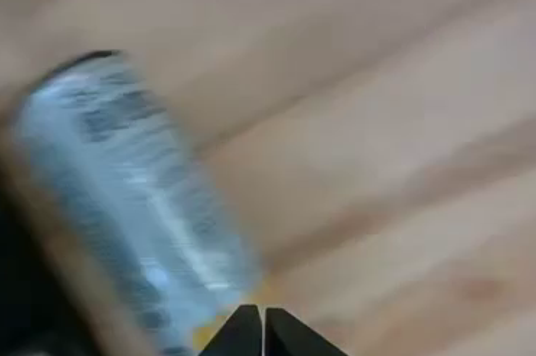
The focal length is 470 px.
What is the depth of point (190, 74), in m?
0.21
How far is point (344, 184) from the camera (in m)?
0.22
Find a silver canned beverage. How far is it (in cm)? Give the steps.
Position in the image: (120, 174)
Edge pixels: (85, 243), (197, 163)
Size in pixels = √((197 − 85)² + (243 − 163)²) = 138 px
Physical size ≈ 5.4 cm
Distance from the camera = focal length × physical size ÷ size in pixels = 470 × 5.4 ÷ 138 = 18.4 cm
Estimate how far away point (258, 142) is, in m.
0.22
